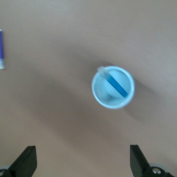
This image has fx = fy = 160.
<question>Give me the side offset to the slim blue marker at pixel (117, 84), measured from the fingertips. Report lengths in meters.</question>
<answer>0.068 m to the right, roughly.</answer>
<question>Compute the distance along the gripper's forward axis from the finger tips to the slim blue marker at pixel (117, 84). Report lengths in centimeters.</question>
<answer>Estimated 21.5 cm.</answer>
